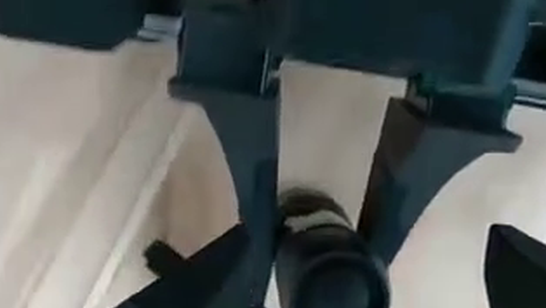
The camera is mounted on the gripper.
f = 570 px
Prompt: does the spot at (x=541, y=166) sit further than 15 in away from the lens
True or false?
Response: false

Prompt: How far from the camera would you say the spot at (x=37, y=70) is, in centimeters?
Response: Maybe 24.1 cm.

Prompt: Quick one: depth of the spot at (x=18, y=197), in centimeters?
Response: About 24.1 cm from the camera.

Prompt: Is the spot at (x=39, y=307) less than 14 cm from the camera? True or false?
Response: false

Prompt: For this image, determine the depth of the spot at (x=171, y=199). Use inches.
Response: Around 9.6 in.

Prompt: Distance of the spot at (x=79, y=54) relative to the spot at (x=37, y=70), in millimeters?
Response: Roughly 18 mm.

